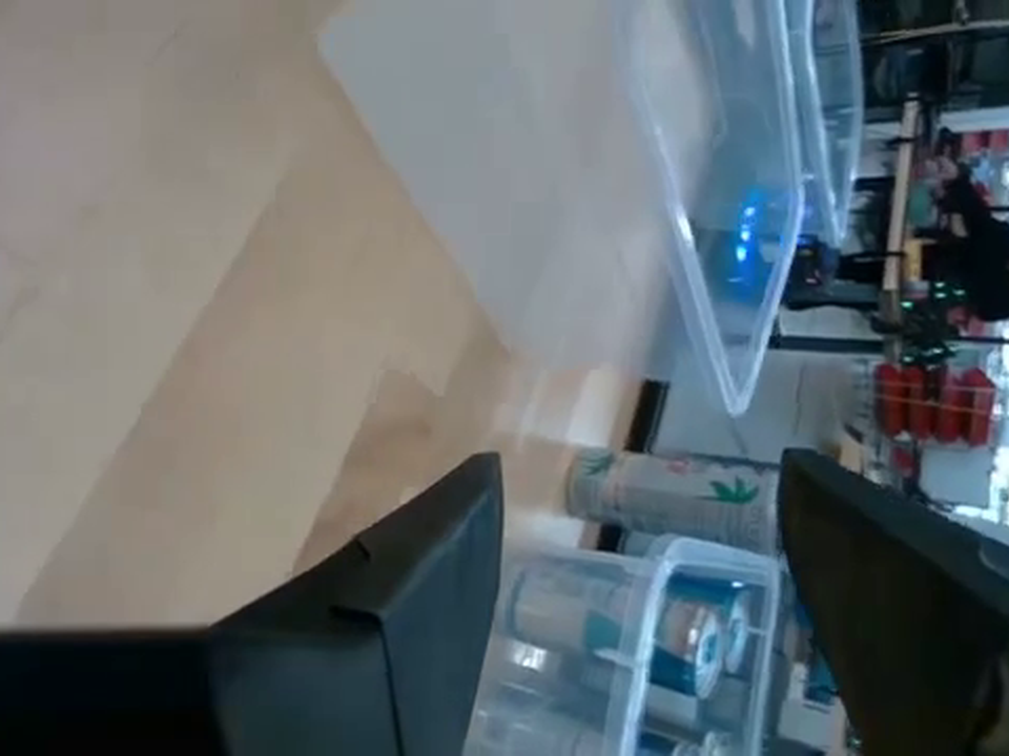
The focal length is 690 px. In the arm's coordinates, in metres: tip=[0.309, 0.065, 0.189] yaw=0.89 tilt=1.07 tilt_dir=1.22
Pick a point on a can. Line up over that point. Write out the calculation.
Can: at (688, 641)
Spot straight below the gripper: (49, 409)
Offset right in the picture ≈ 0.244 m
Offset up in the picture ≈ -0.146 m
Picture right, in the arm's axes = (cos(yaw), sin(yaw)) = (cos(0.89), sin(0.89)) = (0.629, 0.777)
Picture up, in the arm's axes = (-sin(yaw), cos(yaw)) = (-0.777, 0.629)
Move = offset right · picture right + offset up · picture up = 0.244 · (0.629, 0.777) + (-0.146) · (-0.777, 0.629) = (0.267, 0.098) m
Target = tip + move = (0.309, 0.065) + (0.267, 0.098) = (0.576, 0.163) m
Length of the move = √(0.267² + 0.098²) = 0.284 m
Already lined up (within 0.02 m)? 0.284 ≥ 0.02, so no
